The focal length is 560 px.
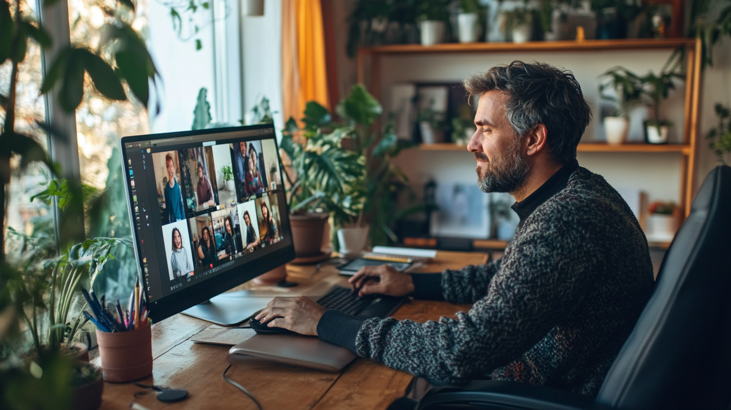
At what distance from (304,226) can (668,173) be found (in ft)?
8.01

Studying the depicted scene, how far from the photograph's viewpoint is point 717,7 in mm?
3004

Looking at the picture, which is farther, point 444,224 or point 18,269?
point 444,224

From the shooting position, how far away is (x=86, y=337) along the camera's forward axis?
1087 millimetres

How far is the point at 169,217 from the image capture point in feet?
3.63

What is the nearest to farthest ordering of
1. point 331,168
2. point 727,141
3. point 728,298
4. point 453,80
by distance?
point 728,298 < point 331,168 < point 727,141 < point 453,80

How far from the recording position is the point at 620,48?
3.16 metres

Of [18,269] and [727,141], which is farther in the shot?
[727,141]

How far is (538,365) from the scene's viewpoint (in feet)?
3.70

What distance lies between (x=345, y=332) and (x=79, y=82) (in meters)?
0.75

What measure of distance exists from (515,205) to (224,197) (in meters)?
0.67

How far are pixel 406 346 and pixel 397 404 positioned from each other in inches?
11.1

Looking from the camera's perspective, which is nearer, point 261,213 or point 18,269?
point 18,269

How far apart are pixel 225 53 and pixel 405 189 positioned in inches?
57.4

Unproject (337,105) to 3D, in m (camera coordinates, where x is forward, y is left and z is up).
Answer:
(2.92, 0.15, 0.51)

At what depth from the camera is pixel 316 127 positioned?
7.23ft

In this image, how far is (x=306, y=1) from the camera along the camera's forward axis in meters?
2.67

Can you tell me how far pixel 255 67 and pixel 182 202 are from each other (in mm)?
1626

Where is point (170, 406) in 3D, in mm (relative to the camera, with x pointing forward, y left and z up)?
(881, 305, -316)

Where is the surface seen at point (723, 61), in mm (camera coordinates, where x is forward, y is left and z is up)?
(3064, -1954, 784)

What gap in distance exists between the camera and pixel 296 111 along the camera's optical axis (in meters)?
2.63

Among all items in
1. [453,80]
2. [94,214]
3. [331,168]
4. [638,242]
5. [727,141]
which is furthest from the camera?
[453,80]

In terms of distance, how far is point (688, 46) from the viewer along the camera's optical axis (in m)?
3.04
